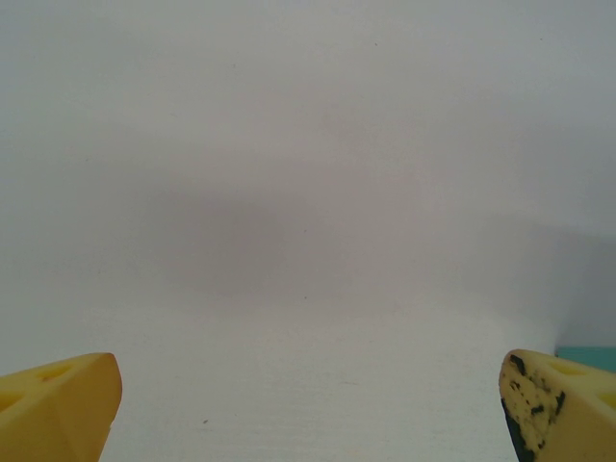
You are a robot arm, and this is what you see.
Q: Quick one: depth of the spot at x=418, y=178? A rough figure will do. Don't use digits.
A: Two hundred ninety-eight millimetres.
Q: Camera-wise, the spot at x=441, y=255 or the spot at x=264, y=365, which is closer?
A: The spot at x=264, y=365.
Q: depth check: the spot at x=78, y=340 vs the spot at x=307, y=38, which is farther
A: The spot at x=307, y=38.
